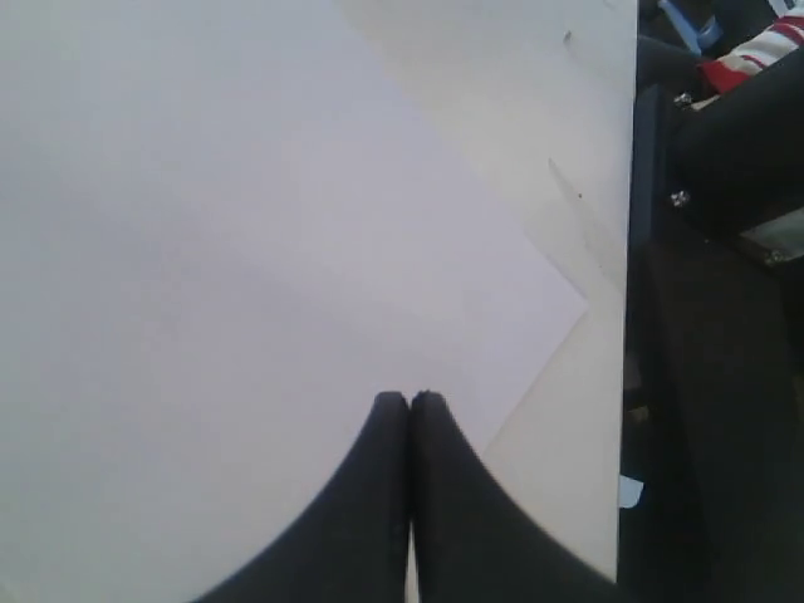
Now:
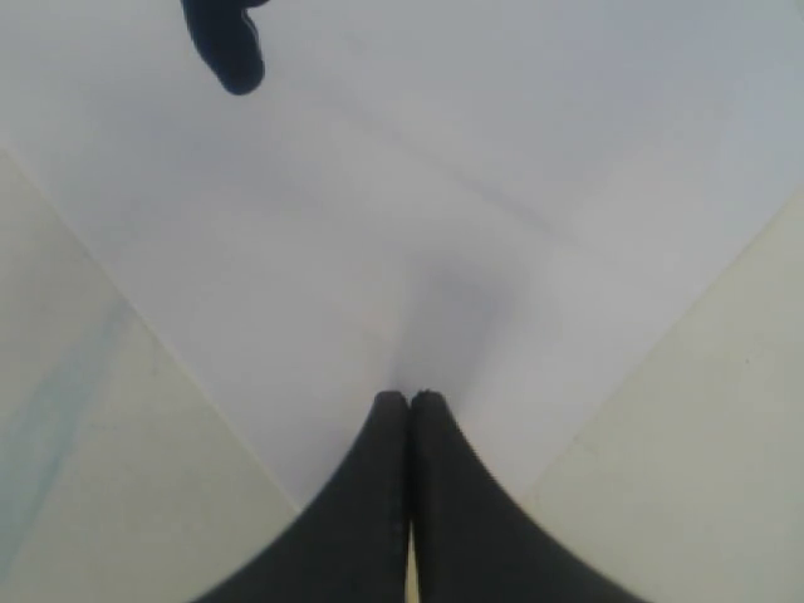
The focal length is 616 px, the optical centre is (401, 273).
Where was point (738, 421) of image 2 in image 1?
hidden
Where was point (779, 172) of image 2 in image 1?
[532, 355]
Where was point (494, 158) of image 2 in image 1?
[300, 379]
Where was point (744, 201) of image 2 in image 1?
[506, 382]
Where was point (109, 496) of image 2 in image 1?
out of view
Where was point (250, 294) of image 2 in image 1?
[93, 526]
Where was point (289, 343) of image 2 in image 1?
[127, 563]
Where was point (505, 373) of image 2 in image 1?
hidden
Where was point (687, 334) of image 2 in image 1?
hidden
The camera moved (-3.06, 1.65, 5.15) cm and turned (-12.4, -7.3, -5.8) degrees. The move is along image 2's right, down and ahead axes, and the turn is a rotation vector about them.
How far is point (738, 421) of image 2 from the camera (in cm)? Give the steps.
In image 1: hidden, so can't triangulate
Estimated depth ≈ 16.4 cm
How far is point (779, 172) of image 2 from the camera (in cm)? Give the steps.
In image 1: (532, 355)
Lens distortion: small
Corrected for the turn = (532, 355) rotated by (12.4, 7.3, 5.8) degrees = (613, 239)
Parallax in x = 613 - 779 = -166 px
Pixels from centre = 613 - 401 = 212 px
Depth = (focal length * move right - pixels from centre * move ahead) / parallax = (616 * (-3.06) - 212 * 5.15) / (-166) = (-1884.96 - 1091.8) / (-166) = -2976.76 / (-166) = 17.9 cm
